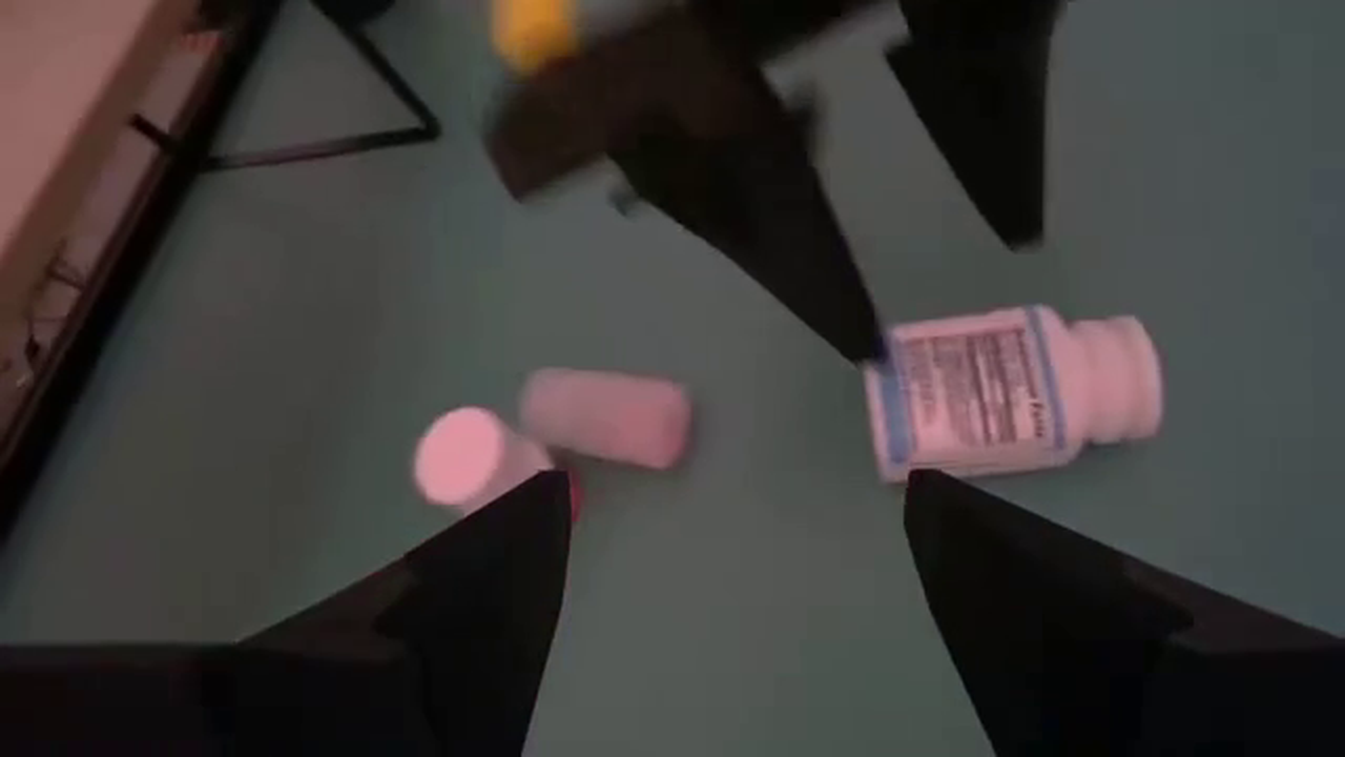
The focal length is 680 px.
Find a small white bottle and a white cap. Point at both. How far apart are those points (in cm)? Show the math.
Small white bottle: at (1005, 387), depth ≈ 20.9 cm
White cap: at (1114, 339), depth ≈ 20.7 cm
Offset across the image ≈ 3.6 cm
Depth offset = 20.9 − 20.7 = 0.2 cm
Distance = √(offset across the image² + depth offset²) = √(3.6² + 0.2²) = 3.6 cm
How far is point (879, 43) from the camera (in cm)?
33.0
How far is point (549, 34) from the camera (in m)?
0.113
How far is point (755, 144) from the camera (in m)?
0.139
